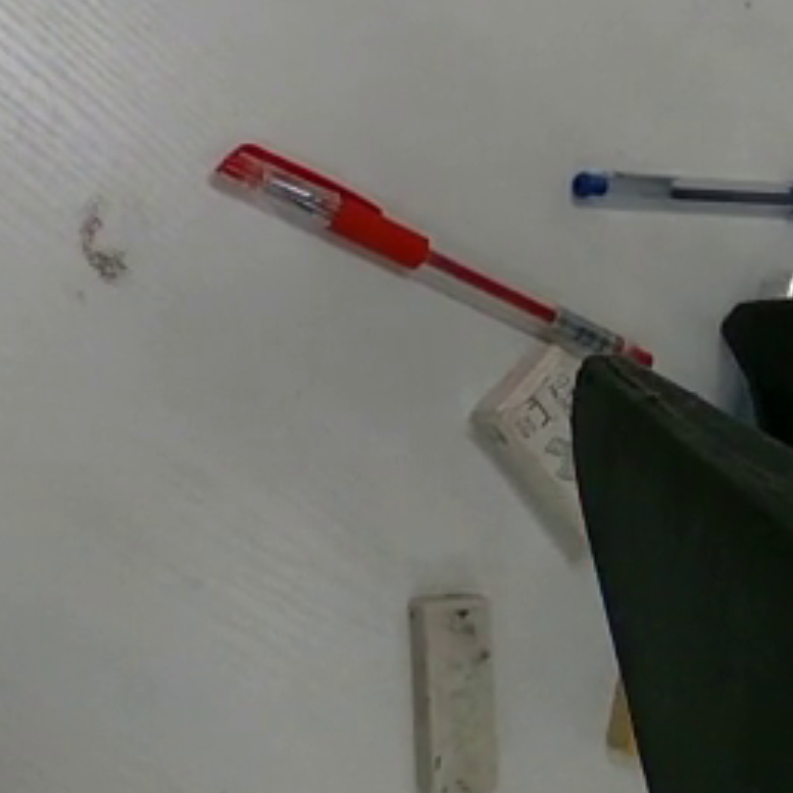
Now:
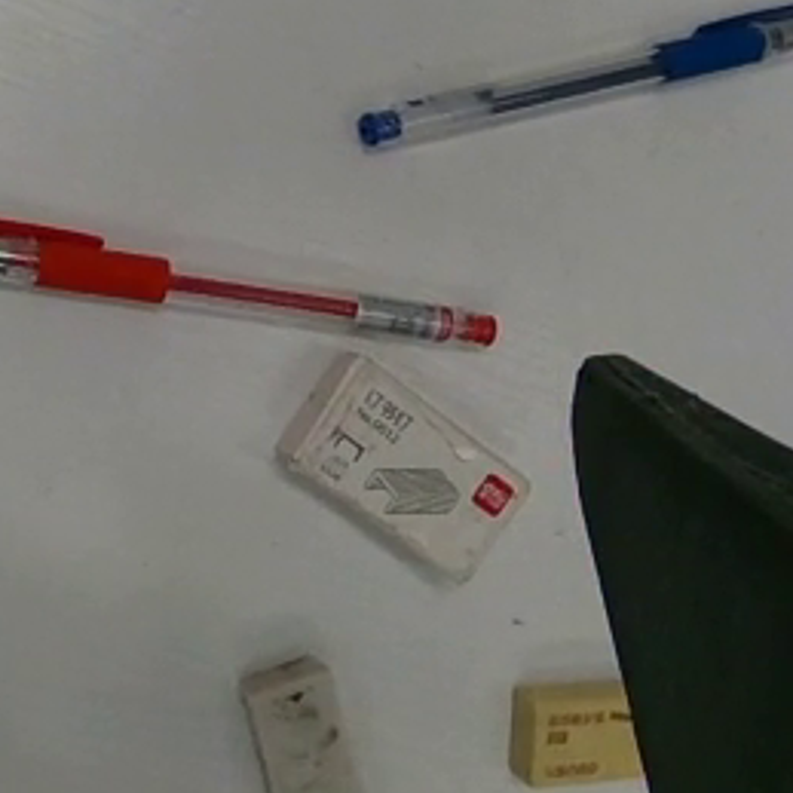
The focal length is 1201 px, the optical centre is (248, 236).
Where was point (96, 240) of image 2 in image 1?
[377, 208]
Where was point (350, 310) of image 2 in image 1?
[550, 316]
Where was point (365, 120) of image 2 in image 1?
[581, 177]
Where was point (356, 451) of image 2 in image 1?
[544, 418]
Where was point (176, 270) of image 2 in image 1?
[432, 247]
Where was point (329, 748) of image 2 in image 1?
[479, 666]
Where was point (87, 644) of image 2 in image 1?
[306, 526]
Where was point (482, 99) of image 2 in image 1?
[665, 185]
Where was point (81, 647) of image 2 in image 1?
[301, 527]
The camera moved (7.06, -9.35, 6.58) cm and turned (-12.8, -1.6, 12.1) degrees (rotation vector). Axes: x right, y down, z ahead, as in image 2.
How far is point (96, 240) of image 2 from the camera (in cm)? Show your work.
In image 1: (377, 208)
Lens distortion: small
With the camera's turn undone = (377, 208) rotated by (12.8, 1.6, -12.1) degrees = (378, -97)
Shift in y = -97 − 240 = -337 px
Pixels from centre = -97 − 236 = -333 px
Depth = (focal length × move down − pixels from centre × move ahead) / shift = (1201 × (-9.35) − (-333) × 6.58) / (-337) = (-11229.35 − (-2191.14)) / (-337) = -9038.21 / (-337) = 26.8 cm
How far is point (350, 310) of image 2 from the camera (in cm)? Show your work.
In image 1: (550, 316)
Lens distortion: small
With the camera's turn undone = (550, 316) rotated by (12.8, 1.6, -12.1) degrees = (573, -23)
Shift in y = -23 − 310 = -333 px
Pixels from centre = -23 − 236 = -259 px
Depth = (focal length × move down − pixels from centre × move ahead) / shift = (1201 × (-9.35) − (-259) × 6.58) / (-333) = (-11229.35 − (-1704.22)) / (-333) = -9525.13 / (-333) = 28.6 cm
